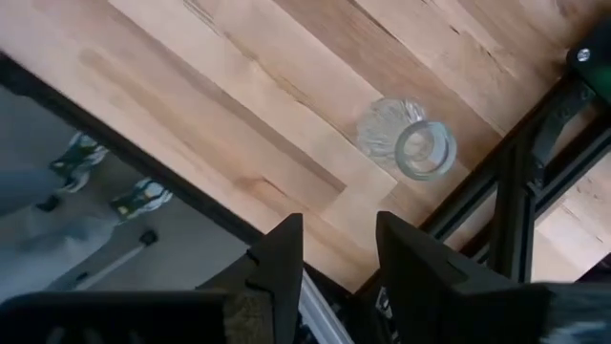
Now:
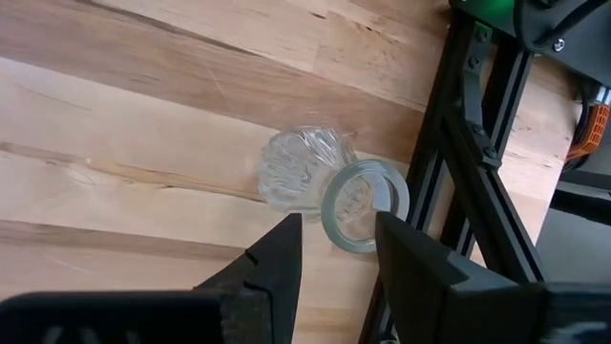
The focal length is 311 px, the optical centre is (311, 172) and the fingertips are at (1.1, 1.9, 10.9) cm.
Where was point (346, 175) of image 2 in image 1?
[418, 126]
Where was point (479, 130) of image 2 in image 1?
[539, 164]
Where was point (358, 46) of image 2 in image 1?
[474, 63]
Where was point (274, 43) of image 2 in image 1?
[413, 37]
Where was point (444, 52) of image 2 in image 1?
[544, 97]
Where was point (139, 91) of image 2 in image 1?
[313, 33]
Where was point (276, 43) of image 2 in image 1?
[414, 37]
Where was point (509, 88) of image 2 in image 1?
[590, 148]
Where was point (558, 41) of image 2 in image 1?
out of view
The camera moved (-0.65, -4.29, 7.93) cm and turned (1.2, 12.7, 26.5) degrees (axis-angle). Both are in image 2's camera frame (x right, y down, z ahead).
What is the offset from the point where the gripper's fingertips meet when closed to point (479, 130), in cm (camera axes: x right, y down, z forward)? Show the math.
Match in image 1: (539, 164)
Lens distortion: small
Corrected for the turn = (539, 164) rotated by (-1.2, -12.7, -26.5) degrees = (426, 96)
Disparity in x = 426 - 479 = -53 px
Pixels from centre = 426 - 311 = 115 px
Depth = (focal length * move right - pixels from centre * move ahead) / disparity = (311 * (-0.65) - 115 * 7.93) / (-53) = (-202.15 - 911.95) / (-53) = -1114.1 / (-53) = 21.0 cm
Right of the camera = (x - centre x) * depth / focal length = (479 - 311) * 21.0 / 311 = 11.3 cm
Down from the camera = (y - centre y) * depth / focal length = (130 - 172) * 21.0 / 311 = -2.8 cm
Offset = (right, down, depth) - fingertips = (11.3, -2.8, 21.0) - (1.1, 1.9, 10.9) = (10.2, -4.7, 10.1) cm
Between the fingers? no
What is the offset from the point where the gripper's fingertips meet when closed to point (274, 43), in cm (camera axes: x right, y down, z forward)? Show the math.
Match in image 1: (413, 37)
Lens distortion: small, but the parallax is too slight for a reliable depth
Depth ~ 20.5 cm
Right of the camera = (x - centre x) * depth / focal length = (274 - 311) * 20.5 / 311 = -2.4 cm
Down from the camera = (y - centre y) * depth / focal length = (43 - 172) * 20.5 / 311 = -8.5 cm
Offset = (right, down, depth) - fingertips = (-2.4, -8.5, 20.5) - (1.1, 1.9, 10.9) = (-3.5, -10.4, 9.6) cm
Between the fingers? no
